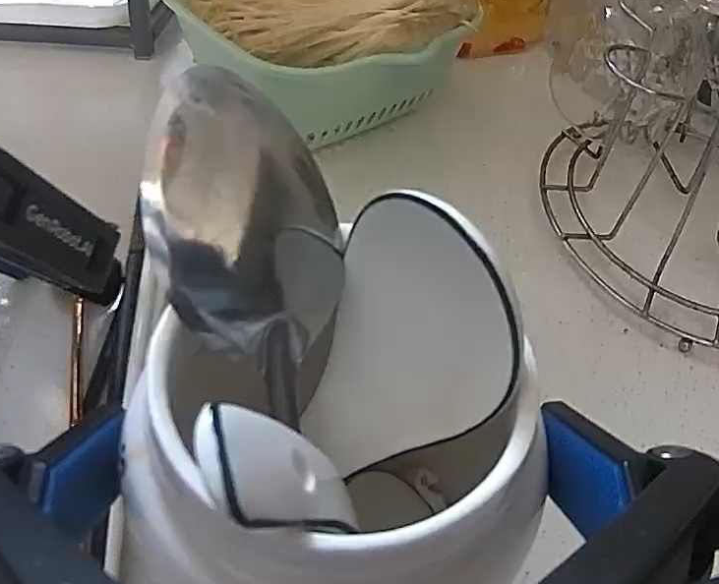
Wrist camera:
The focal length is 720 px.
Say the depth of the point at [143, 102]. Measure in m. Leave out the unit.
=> 0.377
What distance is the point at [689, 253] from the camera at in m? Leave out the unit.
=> 0.326
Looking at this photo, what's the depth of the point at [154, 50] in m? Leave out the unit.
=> 0.414
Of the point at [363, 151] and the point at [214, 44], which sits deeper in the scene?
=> point at [363, 151]
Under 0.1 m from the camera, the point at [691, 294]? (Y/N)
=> N
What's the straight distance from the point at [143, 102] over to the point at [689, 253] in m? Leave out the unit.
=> 0.295
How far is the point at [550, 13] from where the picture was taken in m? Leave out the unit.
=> 0.438
